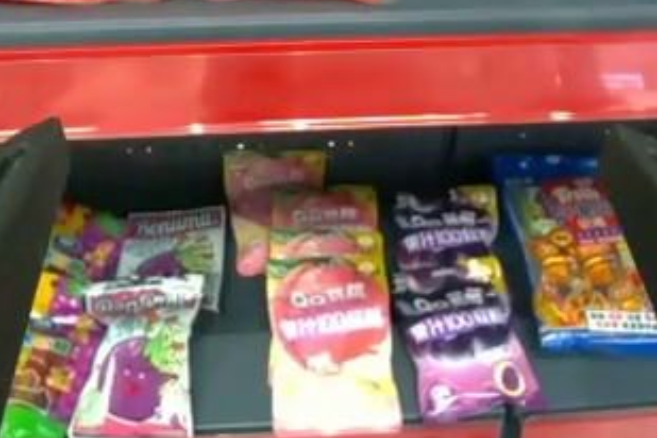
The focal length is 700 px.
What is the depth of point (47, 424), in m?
0.590
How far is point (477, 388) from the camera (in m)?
0.616
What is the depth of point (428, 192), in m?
0.771
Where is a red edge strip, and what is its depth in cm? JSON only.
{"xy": [228, 88], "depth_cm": 30.0}
